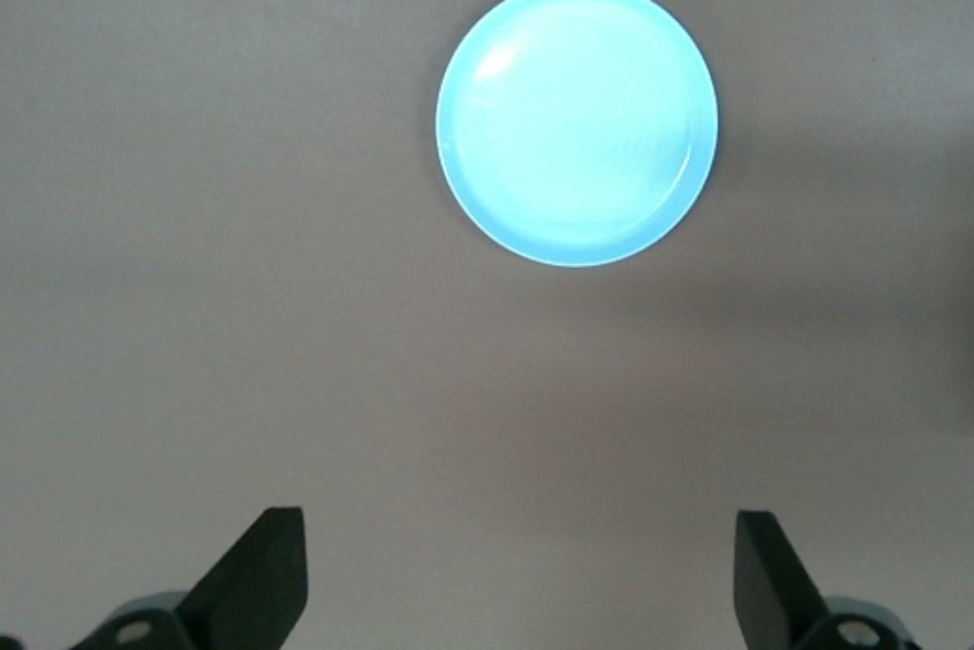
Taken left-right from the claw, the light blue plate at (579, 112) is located 1.9cm right.
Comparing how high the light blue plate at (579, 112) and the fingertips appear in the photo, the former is higher.
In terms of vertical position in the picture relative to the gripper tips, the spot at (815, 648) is further down.
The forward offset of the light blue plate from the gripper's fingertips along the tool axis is 34.0cm.
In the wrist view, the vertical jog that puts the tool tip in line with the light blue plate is 14.3cm up.
